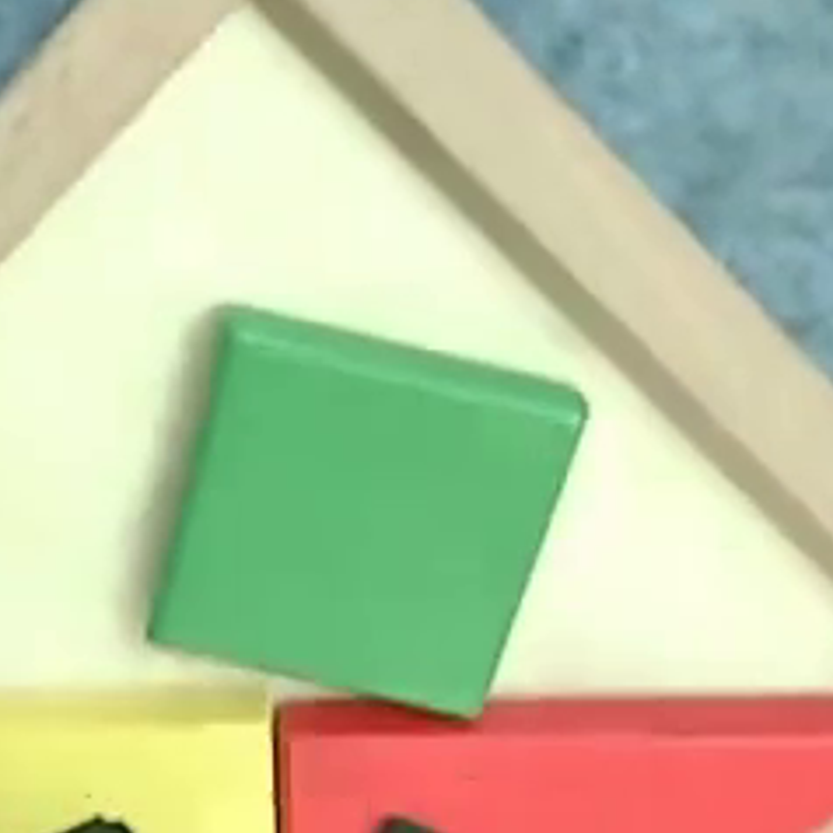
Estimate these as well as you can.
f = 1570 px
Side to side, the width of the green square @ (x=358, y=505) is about 3.5 cm.
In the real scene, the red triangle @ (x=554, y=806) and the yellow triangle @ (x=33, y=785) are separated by 5.4 cm, point to point.
